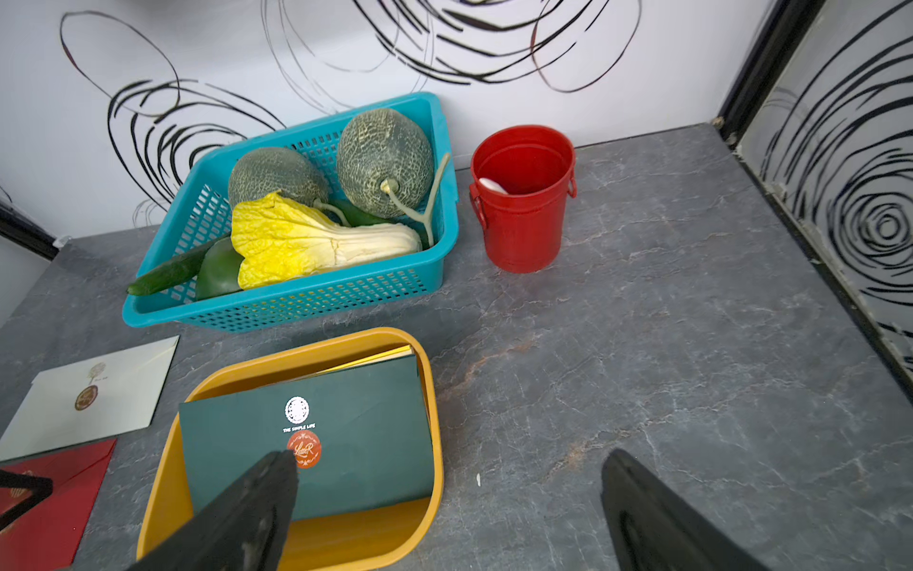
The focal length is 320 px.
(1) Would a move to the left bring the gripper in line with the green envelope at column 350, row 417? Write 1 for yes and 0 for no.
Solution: 1
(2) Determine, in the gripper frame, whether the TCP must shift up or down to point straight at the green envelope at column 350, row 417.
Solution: Down.
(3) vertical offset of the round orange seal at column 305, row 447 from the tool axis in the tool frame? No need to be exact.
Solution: Down by 15 cm.
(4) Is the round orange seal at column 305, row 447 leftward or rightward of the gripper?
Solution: Left.
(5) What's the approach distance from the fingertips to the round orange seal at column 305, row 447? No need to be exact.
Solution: 12 cm.
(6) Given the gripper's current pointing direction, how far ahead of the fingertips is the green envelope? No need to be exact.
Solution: 13 cm.
